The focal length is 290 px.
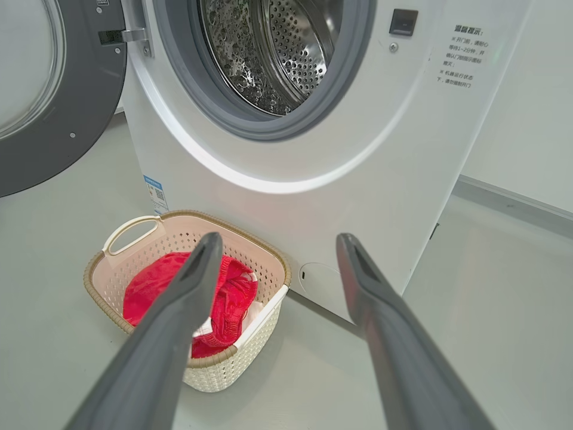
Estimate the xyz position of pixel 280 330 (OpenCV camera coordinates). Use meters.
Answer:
(-0.011, 0.196, 0.504)

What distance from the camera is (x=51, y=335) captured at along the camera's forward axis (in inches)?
18.02

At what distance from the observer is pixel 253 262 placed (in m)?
0.50

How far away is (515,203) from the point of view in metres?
0.87

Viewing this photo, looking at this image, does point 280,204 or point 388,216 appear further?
point 280,204

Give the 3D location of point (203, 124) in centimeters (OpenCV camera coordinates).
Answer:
(-13.4, -14.6, 46.8)

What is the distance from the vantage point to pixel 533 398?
45.6cm

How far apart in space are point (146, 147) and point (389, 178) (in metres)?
0.46

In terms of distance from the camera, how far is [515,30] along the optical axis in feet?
0.71

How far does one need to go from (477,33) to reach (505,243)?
679mm

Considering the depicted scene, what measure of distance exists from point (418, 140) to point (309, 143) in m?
0.13

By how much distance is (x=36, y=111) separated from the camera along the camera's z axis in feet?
1.19

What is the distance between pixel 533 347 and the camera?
527mm

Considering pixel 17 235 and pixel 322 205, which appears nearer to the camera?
pixel 322 205

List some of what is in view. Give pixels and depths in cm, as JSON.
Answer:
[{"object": "washing machine door", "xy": [4, 119], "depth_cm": 34.1}, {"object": "white washing machine", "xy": [363, 168], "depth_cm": 33.5}, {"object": "steel drum", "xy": [273, 48], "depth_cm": 69.6}, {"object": "white wall", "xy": [571, 107], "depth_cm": 63.2}, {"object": "cream basket", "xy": [219, 373], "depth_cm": 35.4}]

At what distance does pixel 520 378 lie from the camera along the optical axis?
1.576 ft

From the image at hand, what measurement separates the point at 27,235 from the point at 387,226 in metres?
0.78

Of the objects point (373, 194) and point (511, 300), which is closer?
point (373, 194)
